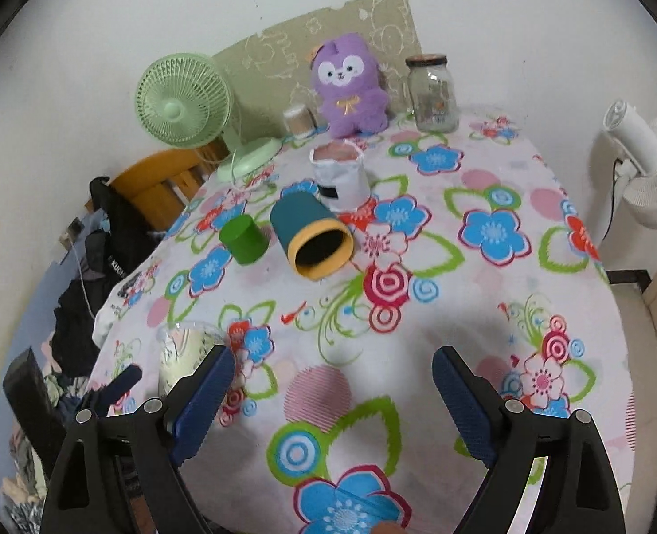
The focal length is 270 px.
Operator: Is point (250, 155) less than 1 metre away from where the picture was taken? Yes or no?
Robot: Yes
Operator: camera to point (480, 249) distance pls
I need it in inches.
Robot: 9.5 inches
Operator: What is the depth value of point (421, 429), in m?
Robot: 0.161 metres
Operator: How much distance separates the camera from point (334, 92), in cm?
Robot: 44.2 centimetres
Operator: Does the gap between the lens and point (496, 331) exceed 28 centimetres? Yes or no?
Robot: No
